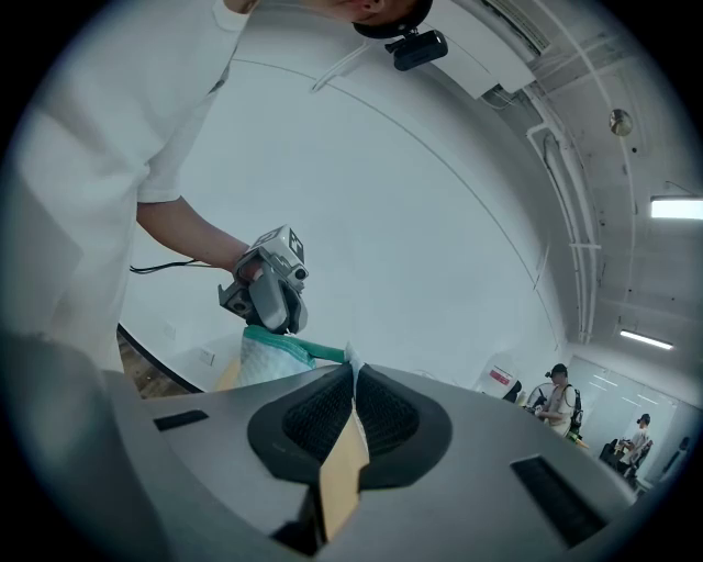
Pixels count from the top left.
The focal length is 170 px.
Q1. Can you tell how far the surface at (403, 259) is from the camera?
A1. 0.895 m

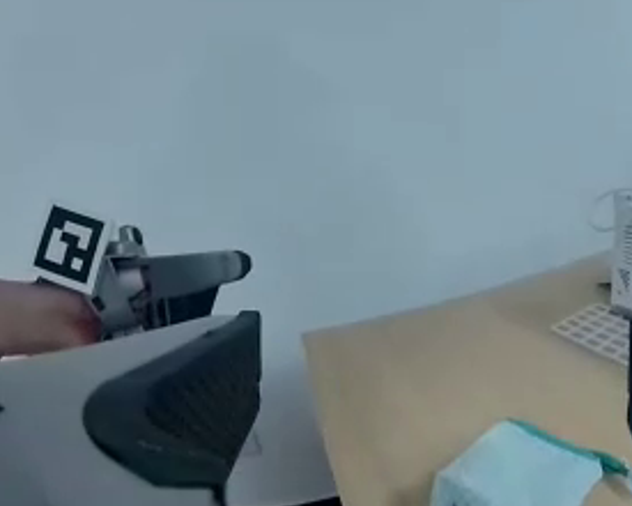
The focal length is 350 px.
Q2. Can you tell how far the surface at (465, 403) is from the camera?
A2. 0.482 m

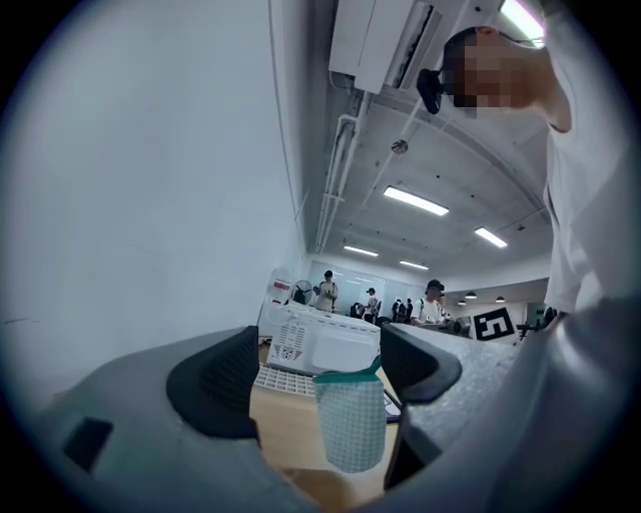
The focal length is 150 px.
Q3. Can you tell how far the surface at (370, 147) is from the camera?
A3. 2.323 m

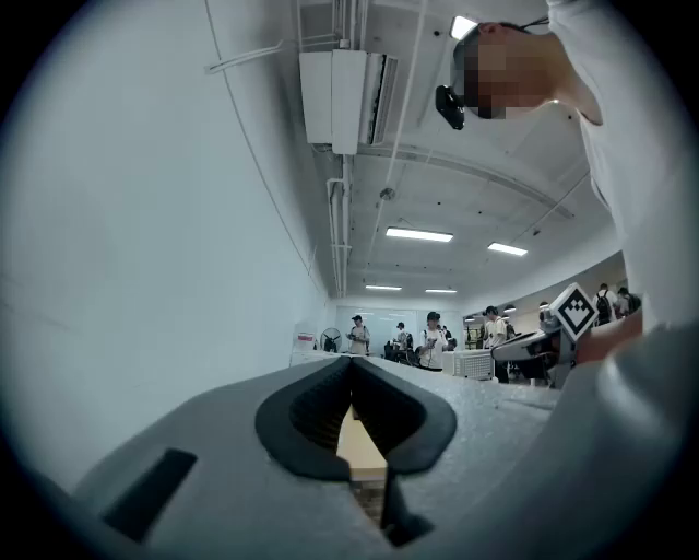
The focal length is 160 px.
Q4. Can you tell how far the surface at (481, 223) is from the camera?
A4. 3.182 m

